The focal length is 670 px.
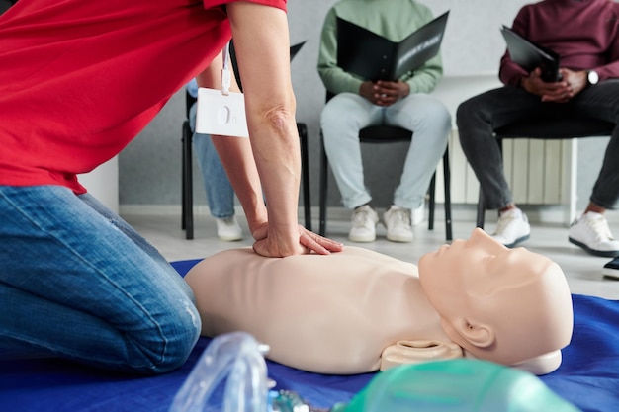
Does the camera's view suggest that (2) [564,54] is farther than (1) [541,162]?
No

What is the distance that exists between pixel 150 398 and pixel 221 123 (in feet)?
1.60

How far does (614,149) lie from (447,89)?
134 cm

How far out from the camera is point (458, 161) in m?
3.87

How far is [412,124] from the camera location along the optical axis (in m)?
2.93

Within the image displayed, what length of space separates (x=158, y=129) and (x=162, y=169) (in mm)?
244

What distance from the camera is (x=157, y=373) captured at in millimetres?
1058

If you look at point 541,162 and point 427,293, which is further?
point 541,162

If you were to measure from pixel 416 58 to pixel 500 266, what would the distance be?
6.09ft

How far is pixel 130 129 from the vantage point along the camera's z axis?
1109mm

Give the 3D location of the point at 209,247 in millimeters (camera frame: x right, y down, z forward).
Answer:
(-396, 164, 2658)

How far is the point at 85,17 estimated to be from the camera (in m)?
1.01

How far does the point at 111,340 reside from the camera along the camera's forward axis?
1003 mm

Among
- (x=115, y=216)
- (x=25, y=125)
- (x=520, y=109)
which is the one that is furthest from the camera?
(x=520, y=109)

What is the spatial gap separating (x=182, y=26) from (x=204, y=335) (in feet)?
1.81

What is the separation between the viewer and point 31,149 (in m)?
0.96

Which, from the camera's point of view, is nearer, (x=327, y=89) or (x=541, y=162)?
(x=327, y=89)

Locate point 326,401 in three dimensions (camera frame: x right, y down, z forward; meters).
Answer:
(0.02, 0.28, 0.95)

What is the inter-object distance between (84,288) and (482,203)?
2.16 m

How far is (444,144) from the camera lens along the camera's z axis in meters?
2.97

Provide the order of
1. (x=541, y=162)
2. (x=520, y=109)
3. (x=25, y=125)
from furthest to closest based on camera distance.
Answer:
(x=541, y=162) → (x=520, y=109) → (x=25, y=125)

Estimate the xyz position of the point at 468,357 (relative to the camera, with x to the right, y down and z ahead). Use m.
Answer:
(0.24, 0.23, 1.01)

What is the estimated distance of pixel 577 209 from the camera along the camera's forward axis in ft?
12.8
